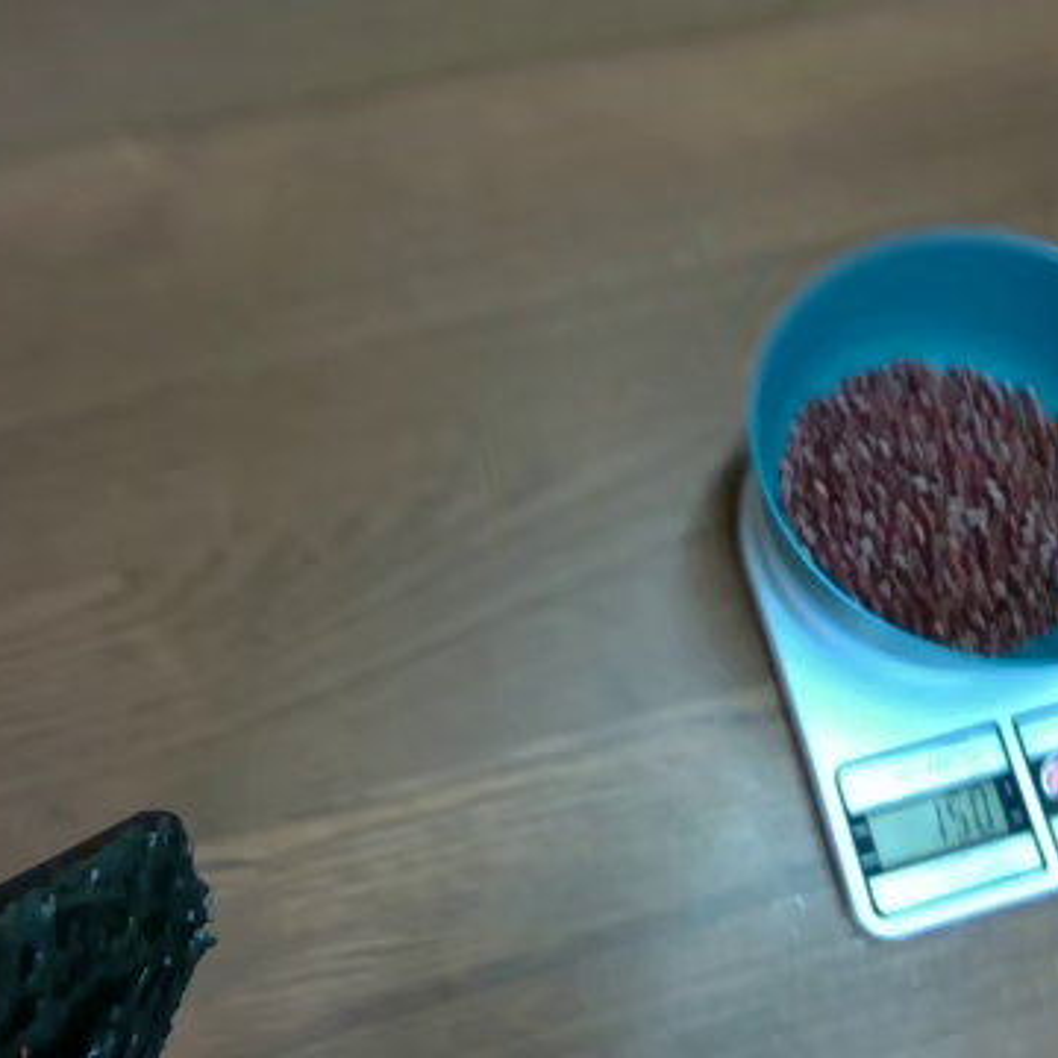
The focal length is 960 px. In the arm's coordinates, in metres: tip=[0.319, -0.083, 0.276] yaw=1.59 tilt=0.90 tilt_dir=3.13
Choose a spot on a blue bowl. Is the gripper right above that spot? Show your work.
Blue bowl: at (983, 298)
Going straight down, the gripper lands at: (632, 953)
Gap right in the image ≈ 0.130 m
Gap up in the image ≈ 0.234 m
Image right, in the arm's axes = (cos(yaw), sin(yaw)) = (cos(1.59), sin(1.59)) = (-0.019, 1.000)
Image up, in the arm's axes = (-sin(yaw), cos(yaw)) = (-1.000, -0.019)
Move = gap right × image right + gap up × image up = 0.130 × (-0.019, 1.000) + 0.234 × (-1.000, -0.019) = (-0.236, 0.126) m
New position = tip + move = (0.319, -0.083) + (-0.236, 0.126) = (0.083, 0.043) m
Length of the move = √((-0.236)² + 0.126²) = 0.268 m
Lined up (within 0.02 m)? 0.268 ≥ 0.02, so no
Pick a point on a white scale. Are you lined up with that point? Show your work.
White scale: at (983, 768)
Going straight down, the gripper lands at: (632, 953)
Gap right in the image ≈ 0.130 m
Gap up in the image ≈ 0.065 m
Image right, in the arm's axes = (cos(yaw), sin(yaw)) = (cos(1.59), sin(1.59)) = (-0.019, 1.000)
Image up, in the arm's axes = (-sin(yaw), cos(yaw)) = (-1.000, -0.019)
Move = gap right × image right + gap up × image up = 0.130 × (-0.019, 1.000) + 0.065 × (-1.000, -0.019) = (-0.067, 0.129) m
New position = tip + move = (0.319, -0.083) + (-0.067, 0.129) = (0.252, 0.046) m
Length of the move = √((-0.067)² + 0.129²) = 0.145 m
Lined up (within 0.02 m)? 0.145 ≥ 0.02, so no
